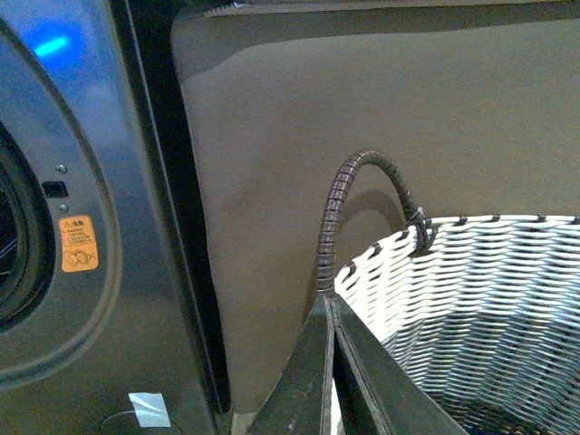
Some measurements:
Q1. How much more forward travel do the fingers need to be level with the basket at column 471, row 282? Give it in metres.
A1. 0.193 m

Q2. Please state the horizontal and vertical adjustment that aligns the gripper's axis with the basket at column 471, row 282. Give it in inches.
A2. right by 6.5 in, down by 6.0 in

